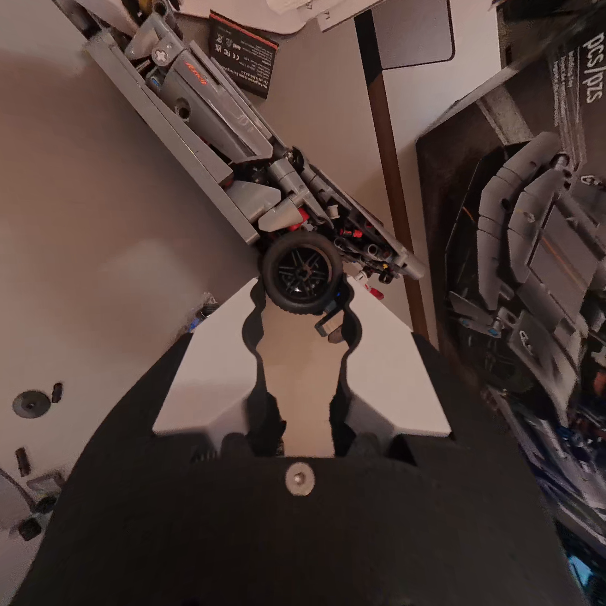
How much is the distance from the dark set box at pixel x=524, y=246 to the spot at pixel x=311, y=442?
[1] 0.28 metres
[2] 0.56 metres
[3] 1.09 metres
[1]
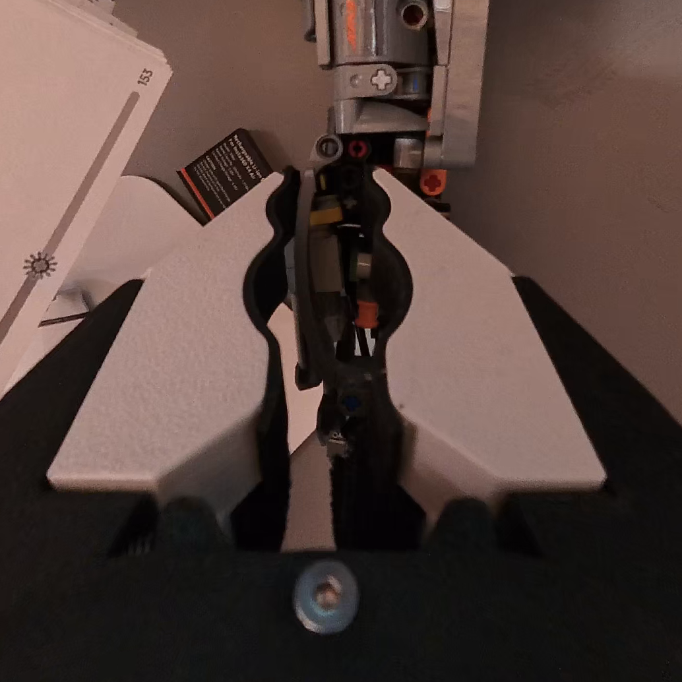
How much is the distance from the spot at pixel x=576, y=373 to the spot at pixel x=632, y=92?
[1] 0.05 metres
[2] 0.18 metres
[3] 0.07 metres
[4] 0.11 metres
[2]
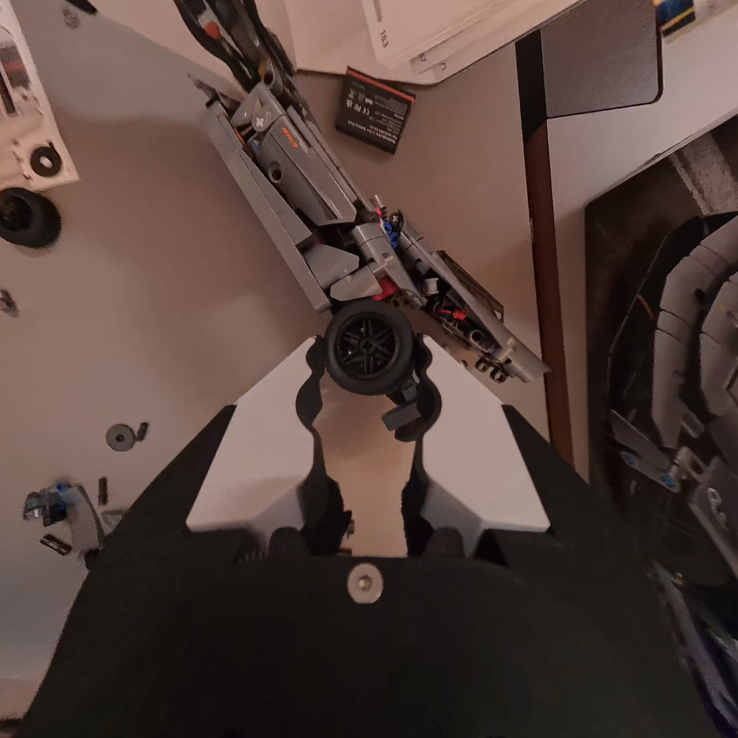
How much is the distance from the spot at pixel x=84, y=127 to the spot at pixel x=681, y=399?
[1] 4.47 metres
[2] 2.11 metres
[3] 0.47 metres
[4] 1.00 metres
[3]
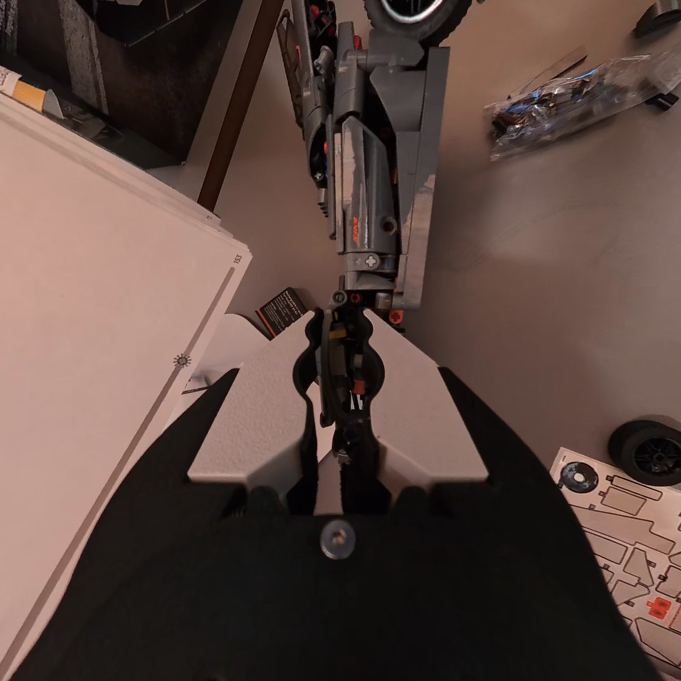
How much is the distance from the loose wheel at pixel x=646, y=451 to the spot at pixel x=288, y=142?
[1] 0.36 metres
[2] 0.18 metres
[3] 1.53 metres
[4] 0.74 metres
[1]
